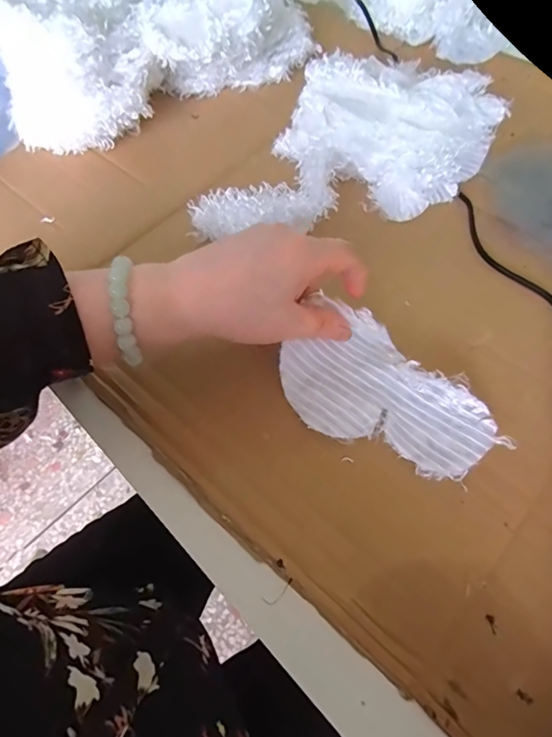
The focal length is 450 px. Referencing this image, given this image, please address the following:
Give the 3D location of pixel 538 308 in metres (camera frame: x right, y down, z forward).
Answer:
(0.196, -0.045, 0.334)

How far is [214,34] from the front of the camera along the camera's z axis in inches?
16.88

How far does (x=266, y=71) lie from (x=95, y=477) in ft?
3.138

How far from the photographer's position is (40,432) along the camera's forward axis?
116.0cm

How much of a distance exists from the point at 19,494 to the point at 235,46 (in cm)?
107.0

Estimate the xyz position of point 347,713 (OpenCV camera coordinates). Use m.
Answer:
(0.042, 0.204, 0.264)

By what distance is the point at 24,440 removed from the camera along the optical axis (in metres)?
1.150

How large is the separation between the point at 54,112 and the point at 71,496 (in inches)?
35.60

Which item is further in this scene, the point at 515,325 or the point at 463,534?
the point at 515,325

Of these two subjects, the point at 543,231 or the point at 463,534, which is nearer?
the point at 463,534

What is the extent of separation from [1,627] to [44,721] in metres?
0.042

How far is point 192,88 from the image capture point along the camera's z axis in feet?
1.564

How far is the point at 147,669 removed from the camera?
0.273 metres

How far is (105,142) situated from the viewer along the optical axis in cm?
42.9

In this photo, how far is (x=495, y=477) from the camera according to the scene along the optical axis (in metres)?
0.274

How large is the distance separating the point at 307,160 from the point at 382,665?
360mm

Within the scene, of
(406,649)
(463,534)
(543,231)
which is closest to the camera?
(406,649)

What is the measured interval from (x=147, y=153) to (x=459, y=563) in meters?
0.457

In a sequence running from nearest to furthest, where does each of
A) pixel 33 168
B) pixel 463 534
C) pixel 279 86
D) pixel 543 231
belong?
pixel 463 534 < pixel 543 231 < pixel 33 168 < pixel 279 86

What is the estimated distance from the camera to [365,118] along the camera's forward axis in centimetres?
37.1

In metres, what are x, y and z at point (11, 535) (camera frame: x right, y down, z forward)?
(-0.615, 0.387, 1.039)

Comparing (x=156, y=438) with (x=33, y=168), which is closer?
(x=156, y=438)

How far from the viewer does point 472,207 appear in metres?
0.381
